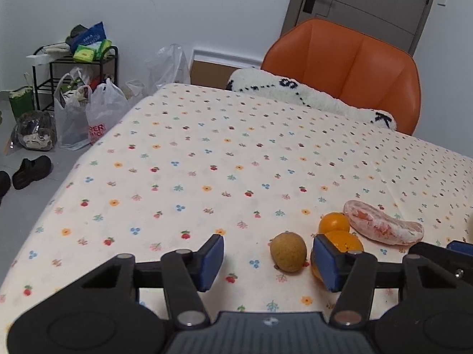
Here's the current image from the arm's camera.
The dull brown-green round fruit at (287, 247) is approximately 2.4 centimetres in width.
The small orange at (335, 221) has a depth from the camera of 20.6 centimetres.
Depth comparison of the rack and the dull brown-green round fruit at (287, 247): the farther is the rack.
